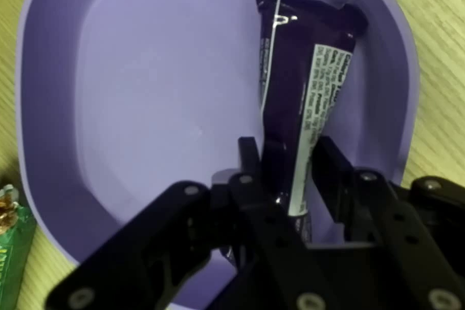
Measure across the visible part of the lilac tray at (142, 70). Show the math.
Physical size ≈ 18.5 cm
Opposite edges: (16, 102), (416, 102)
Size in pixels = 416 - 16 = 400 px
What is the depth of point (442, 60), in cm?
16.3
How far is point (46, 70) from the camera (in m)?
0.198
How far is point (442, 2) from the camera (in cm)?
15.8
